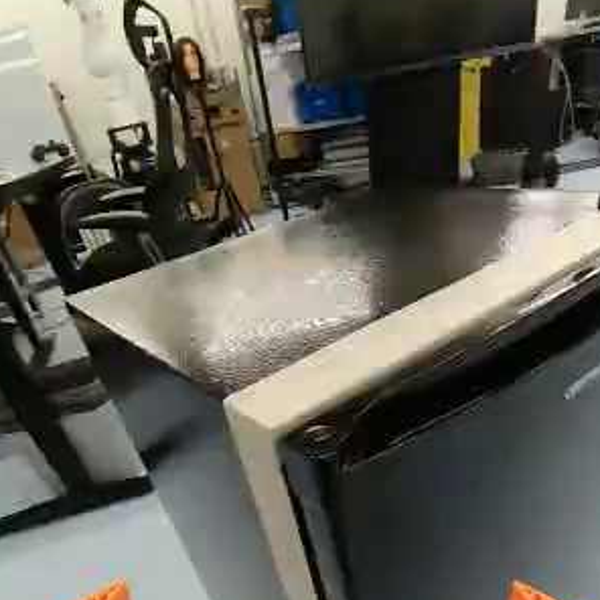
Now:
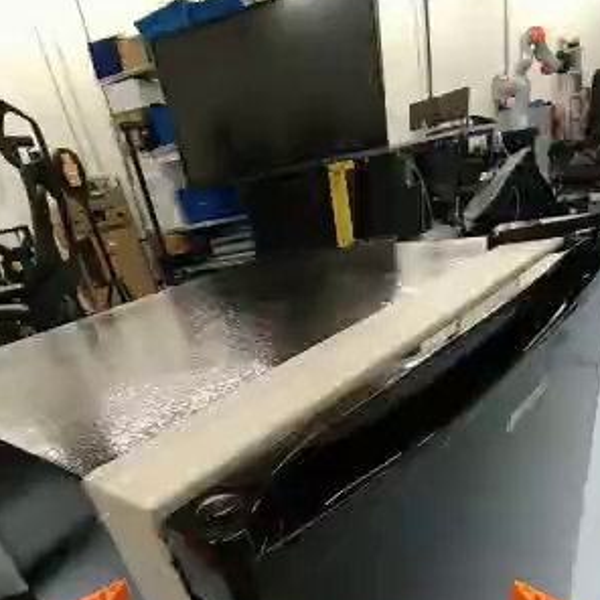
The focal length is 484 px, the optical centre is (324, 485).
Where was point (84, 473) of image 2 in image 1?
[224, 394]
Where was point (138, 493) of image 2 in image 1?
[263, 416]
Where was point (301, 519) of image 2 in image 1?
[377, 449]
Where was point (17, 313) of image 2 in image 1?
[137, 220]
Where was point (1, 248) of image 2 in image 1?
[120, 145]
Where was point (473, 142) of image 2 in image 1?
out of view
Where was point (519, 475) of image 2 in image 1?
[577, 436]
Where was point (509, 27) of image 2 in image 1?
out of view
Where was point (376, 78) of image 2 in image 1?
out of view
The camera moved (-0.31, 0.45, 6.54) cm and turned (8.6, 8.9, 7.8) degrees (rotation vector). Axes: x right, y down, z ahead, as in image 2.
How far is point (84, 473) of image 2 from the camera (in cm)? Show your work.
Match in image 1: (224, 394)
Lens distortion: small
With the camera's turn undone = (224, 394) rotated by (-8.6, -8.9, -7.8) degrees = (138, 485)
Parallax in x = 138 - 84 = 54 px
Pixels from centre = 138 - 324 = -186 px
Depth = (focal length * move right - pixels from centre * move ahead) / parallax = (484 * (-0.31) - (-186) * 6.54) / 54 = (-150.04 - (-1216.44)) / 54 = 1066.4 / 54 = 19.7 cm
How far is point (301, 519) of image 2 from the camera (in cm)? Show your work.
Match in image 1: (377, 449)
Lens distortion: small
With the camera's turn undone = (377, 449) rotated by (-8.6, -8.9, -7.8) degrees = (301, 520)
Parallax in y = 520 - 519 = 1 px, too small to triangulate
Depth ~ 16.7 cm
